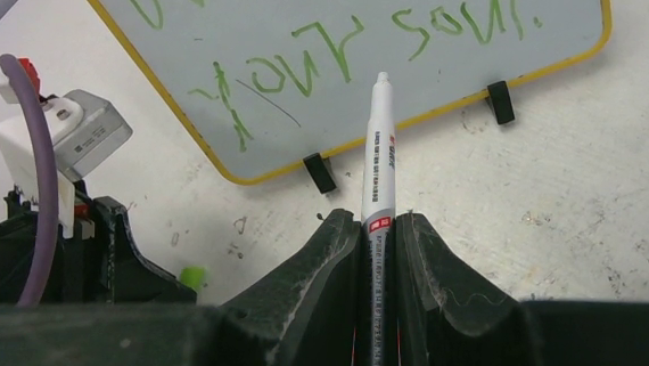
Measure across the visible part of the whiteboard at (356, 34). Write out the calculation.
Actual size: about 31.9 cm
Endpoints: (115, 34), (607, 34)
Size in the image = 607 - 115 = 492 px
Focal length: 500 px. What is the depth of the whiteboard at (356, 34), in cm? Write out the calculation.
Distance = focal length * actual size / size in the image = 500 * 31.9 / 492 = 32.4 cm
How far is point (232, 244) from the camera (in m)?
0.39
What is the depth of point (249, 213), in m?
0.39
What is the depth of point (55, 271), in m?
0.26
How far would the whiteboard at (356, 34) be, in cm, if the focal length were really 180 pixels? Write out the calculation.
Distance = focal length * actual size / size in the image = 180 * 31.9 / 492 = 11.7 cm
